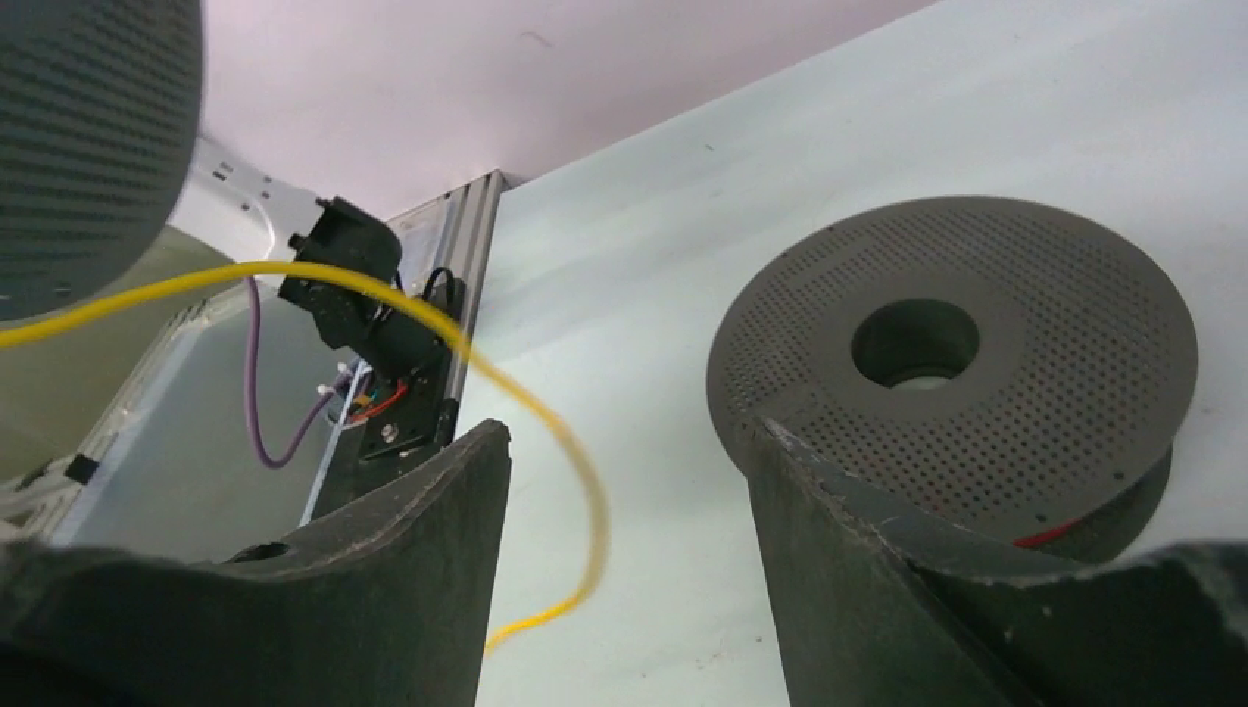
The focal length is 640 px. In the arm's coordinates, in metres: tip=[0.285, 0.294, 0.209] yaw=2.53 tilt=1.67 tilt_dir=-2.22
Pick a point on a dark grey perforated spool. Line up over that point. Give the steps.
Dark grey perforated spool: at (1011, 448)
Where the gripper would land: (800, 690)
Error right in the image ≈ 0.105 m
Error up in the image ≈ 0.052 m
Image right, in the arm's axes = (cos(yaw), sin(yaw)) = (cos(2.53), sin(2.53)) = (-0.819, 0.574)
Image up, in the arm's axes = (-sin(yaw), cos(yaw)) = (-0.574, -0.819)
Move = error right × image right + error up × image up = 0.105 × (-0.819, 0.574) + 0.052 × (-0.574, -0.819) = (-0.116, 0.018) m
Target = tip + move = (0.285, 0.294) + (-0.116, 0.018) = (0.169, 0.312) m
Length of the move = √((-0.116)² + 0.018²) = 0.117 m
Already lined up (within 0.02 m)? 0.117 ≥ 0.02, so no
